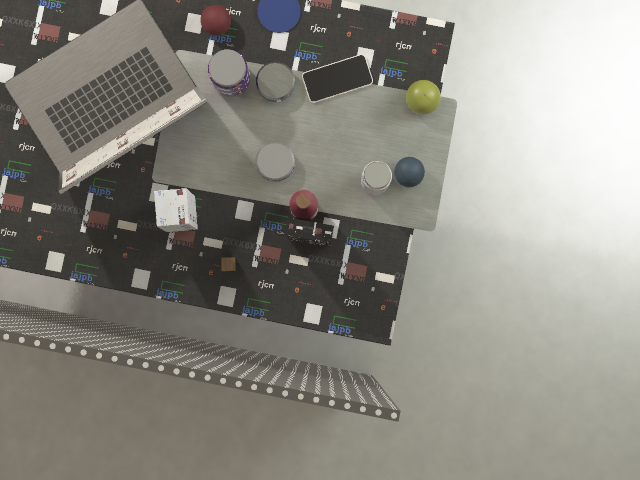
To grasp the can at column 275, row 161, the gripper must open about 0.3ft.
